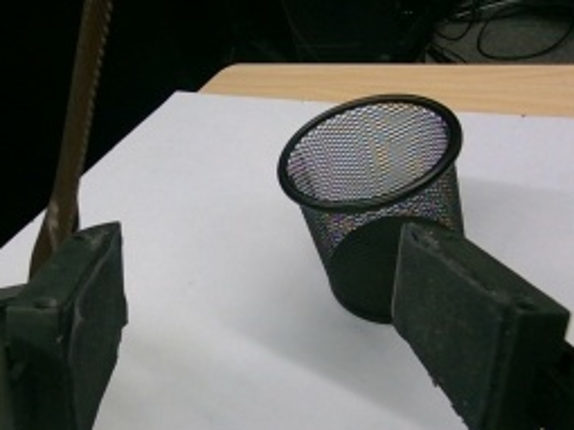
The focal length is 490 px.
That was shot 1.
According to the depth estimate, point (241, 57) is one thousand five hundred sixty-nine millimetres from the camera.
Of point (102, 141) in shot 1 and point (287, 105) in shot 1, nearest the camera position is point (287, 105) in shot 1.
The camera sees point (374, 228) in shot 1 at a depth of two hundred thirty-six millimetres.
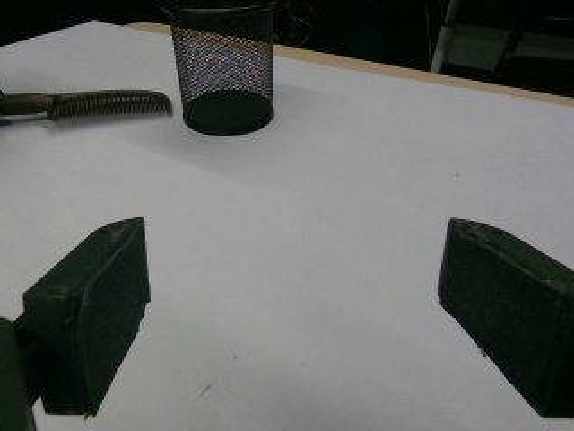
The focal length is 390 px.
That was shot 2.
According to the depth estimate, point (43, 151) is three hundred four millimetres from the camera.
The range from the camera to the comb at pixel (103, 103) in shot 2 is three hundred thirty-eight millimetres.
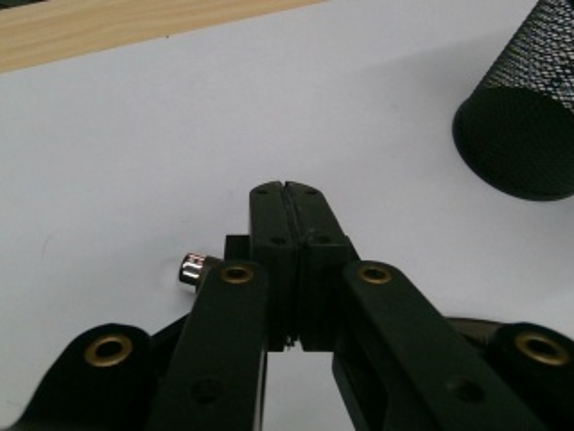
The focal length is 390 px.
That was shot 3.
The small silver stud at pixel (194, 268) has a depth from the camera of one hundred eighty millimetres.
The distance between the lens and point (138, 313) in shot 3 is one hundred eighty-one millimetres.
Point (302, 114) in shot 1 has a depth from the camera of four hundred eighty-one millimetres.
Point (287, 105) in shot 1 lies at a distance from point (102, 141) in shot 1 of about one thousand thirty millimetres.
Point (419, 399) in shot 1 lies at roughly two hundred fifty-four millimetres from the camera.
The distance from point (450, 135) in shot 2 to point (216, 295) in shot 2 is two hundred forty-six millimetres.
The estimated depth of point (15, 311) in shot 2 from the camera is one hundred eighty-eight millimetres.
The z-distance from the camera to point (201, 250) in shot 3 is one hundred ninety-nine millimetres.
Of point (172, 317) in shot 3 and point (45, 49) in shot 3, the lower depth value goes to point (172, 317) in shot 3.
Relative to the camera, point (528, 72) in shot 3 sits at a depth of one hundred eighty-eight millimetres.
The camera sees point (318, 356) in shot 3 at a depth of one hundred eighty-three millimetres.
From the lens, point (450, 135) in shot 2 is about three hundred thirty-seven millimetres away.
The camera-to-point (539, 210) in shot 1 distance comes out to three hundred seventeen millimetres.
